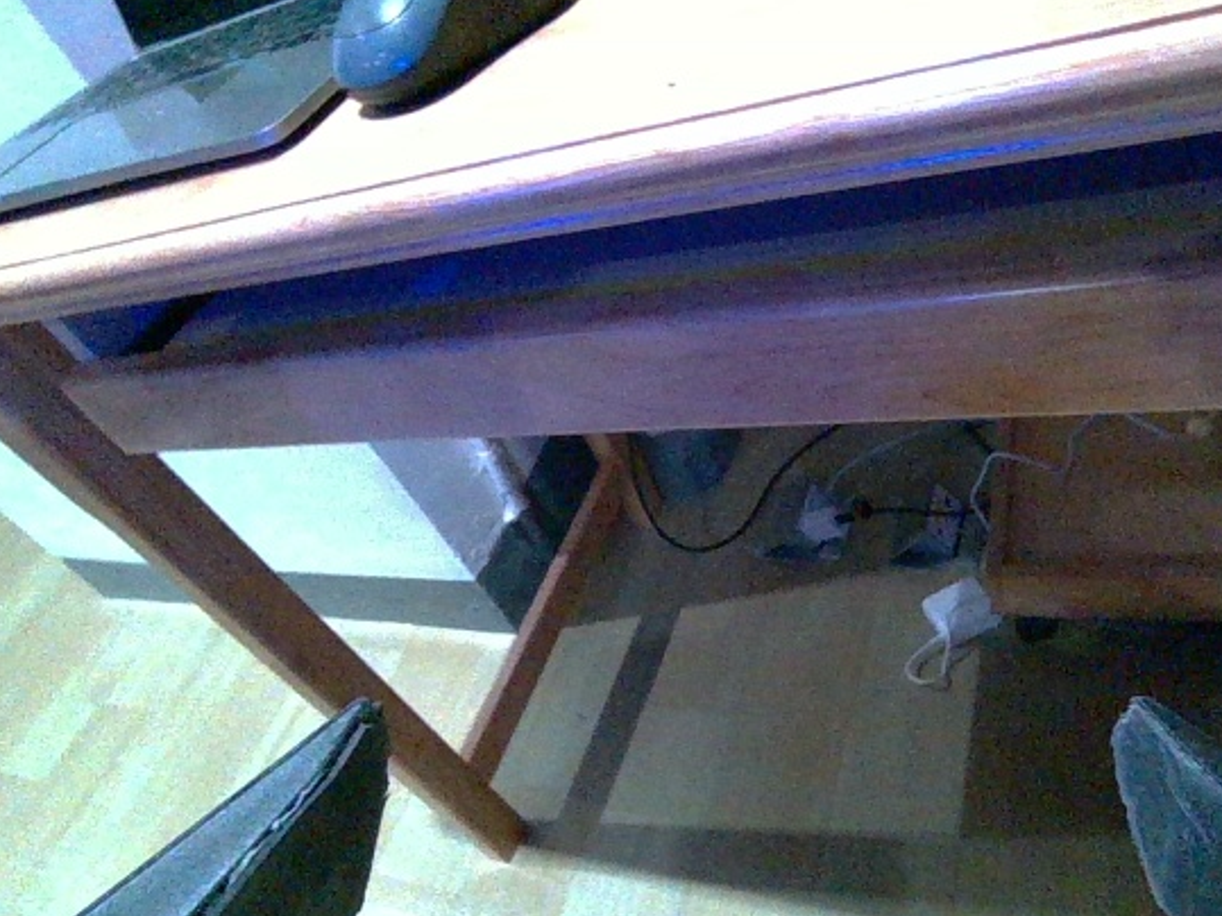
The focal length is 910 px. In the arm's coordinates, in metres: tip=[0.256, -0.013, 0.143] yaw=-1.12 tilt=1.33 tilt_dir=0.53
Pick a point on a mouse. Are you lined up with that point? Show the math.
Mouse: pixel (436, 23)
Going straight down, the gripper lands at: (776, 801)
Gap right in the image ≈ -0.086 m
Gap up in the image ≈ 0.279 m
Image right, in the arm's axes = (cos(yaw), sin(yaw)) = (cos(-1.12), sin(-1.12)) = (0.436, -0.900)
Image up, in the arm's axes = (-sin(yaw), cos(yaw)) = (0.900, 0.436)
Move = gap right × image right + gap up × image up = -0.086 × (0.436, -0.900) + 0.279 × (0.900, 0.436) = (0.214, 0.199) m
Target = tip + move = (0.256, -0.013) + (0.214, 0.199) = (0.470, 0.186) m
Distance to move = √(0.214² + 0.199²) = 0.292 m
Lined up (within 0.02 m)? 0.292 ≥ 0.02, so no
